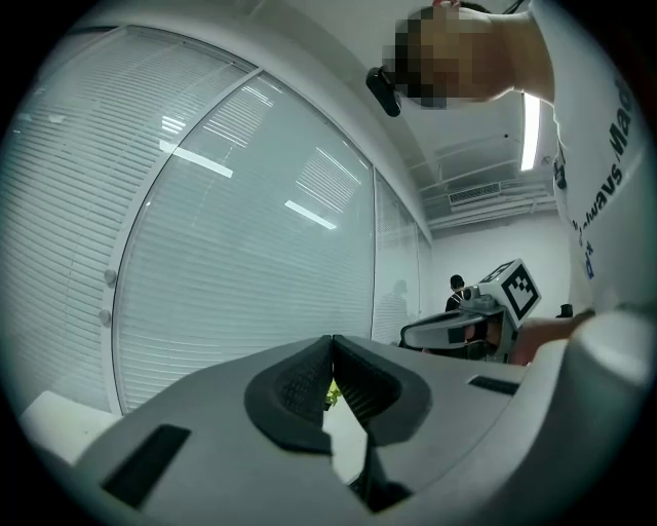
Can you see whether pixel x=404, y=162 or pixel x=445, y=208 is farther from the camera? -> pixel x=445, y=208
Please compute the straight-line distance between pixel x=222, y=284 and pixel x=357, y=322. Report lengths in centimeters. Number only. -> 64
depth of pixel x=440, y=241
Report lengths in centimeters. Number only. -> 232
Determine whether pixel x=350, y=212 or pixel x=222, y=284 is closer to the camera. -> pixel x=222, y=284
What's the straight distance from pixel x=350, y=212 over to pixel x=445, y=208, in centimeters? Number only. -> 238
